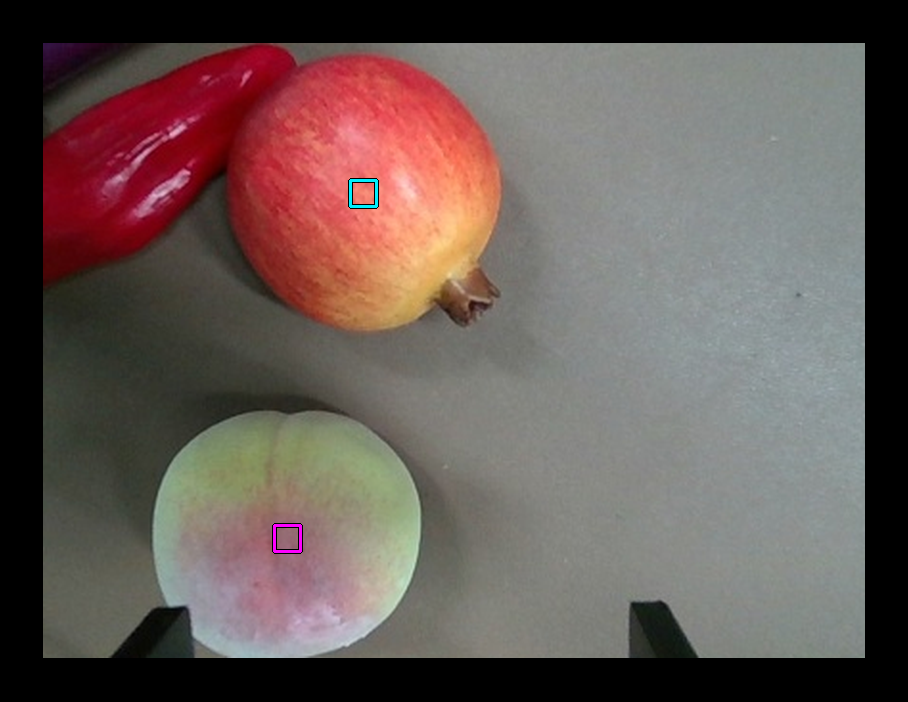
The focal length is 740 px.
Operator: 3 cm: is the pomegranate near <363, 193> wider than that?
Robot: yes
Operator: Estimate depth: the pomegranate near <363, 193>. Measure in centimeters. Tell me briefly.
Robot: The distance between the lens and the pomegranate near <363, 193> is 18.5 cm.
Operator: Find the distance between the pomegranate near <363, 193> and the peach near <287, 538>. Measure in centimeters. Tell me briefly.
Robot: The Euclidean distance from the pomegranate near <363, 193> to the peach near <287, 538> measures 9.3 cm.
